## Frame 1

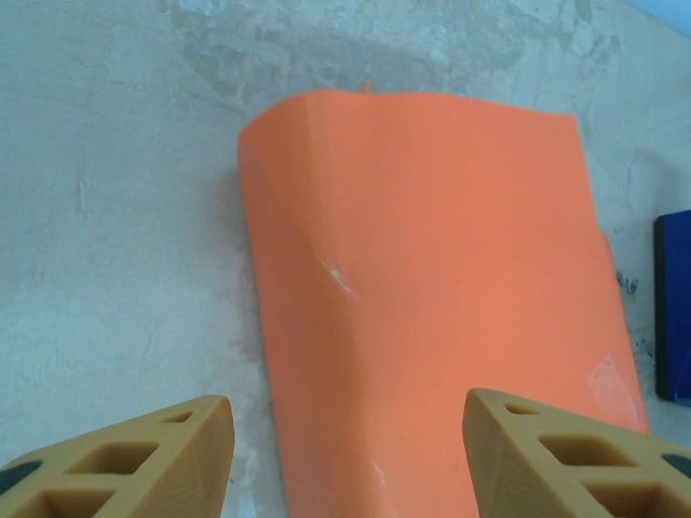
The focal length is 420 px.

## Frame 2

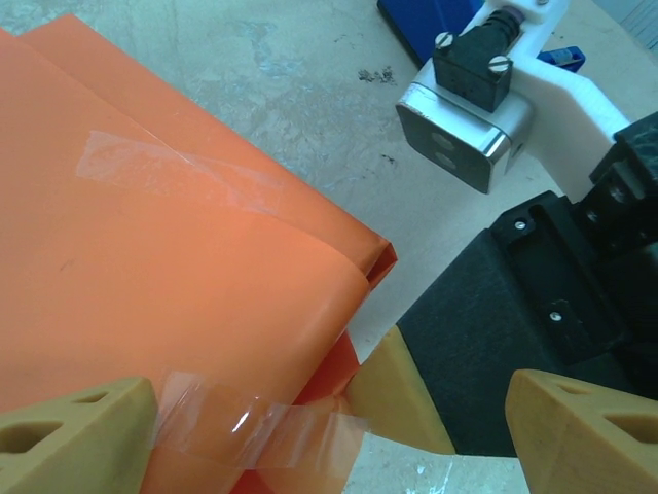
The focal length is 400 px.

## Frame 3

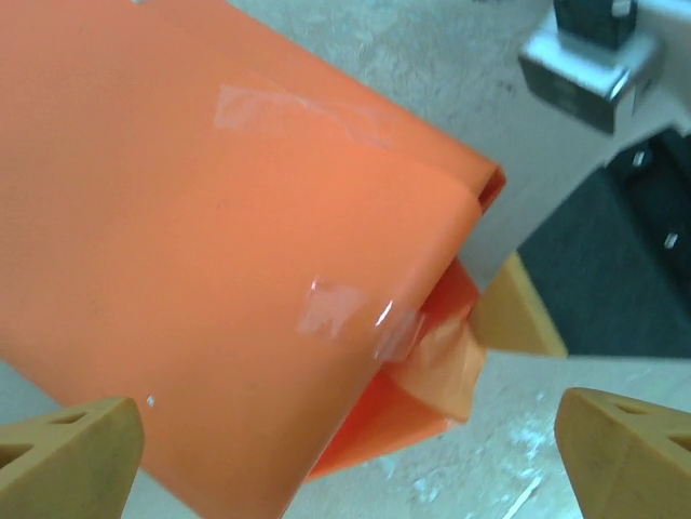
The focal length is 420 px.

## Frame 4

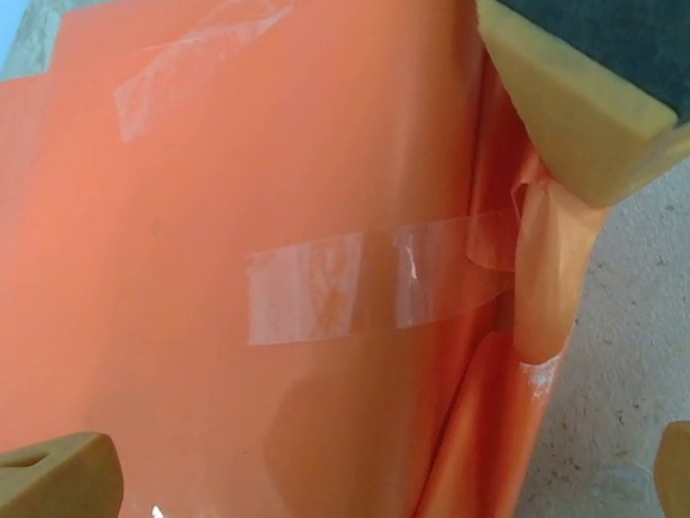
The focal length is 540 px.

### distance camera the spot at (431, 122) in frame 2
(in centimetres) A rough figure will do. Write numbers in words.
fourteen centimetres

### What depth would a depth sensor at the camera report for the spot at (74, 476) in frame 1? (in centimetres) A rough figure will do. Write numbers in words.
six centimetres

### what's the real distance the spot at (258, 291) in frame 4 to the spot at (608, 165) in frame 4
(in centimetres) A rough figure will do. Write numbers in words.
seven centimetres

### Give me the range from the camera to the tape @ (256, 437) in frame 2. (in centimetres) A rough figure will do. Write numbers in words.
eleven centimetres

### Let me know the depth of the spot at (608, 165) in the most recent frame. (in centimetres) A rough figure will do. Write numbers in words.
seven centimetres

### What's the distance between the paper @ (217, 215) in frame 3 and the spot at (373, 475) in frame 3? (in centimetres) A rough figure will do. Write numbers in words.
thirteen centimetres

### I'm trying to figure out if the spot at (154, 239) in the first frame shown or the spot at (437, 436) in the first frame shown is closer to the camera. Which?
the spot at (437, 436) in the first frame shown

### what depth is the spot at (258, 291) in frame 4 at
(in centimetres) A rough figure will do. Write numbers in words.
eleven centimetres

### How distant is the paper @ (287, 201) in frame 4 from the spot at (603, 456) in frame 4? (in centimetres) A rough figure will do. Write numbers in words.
ten centimetres

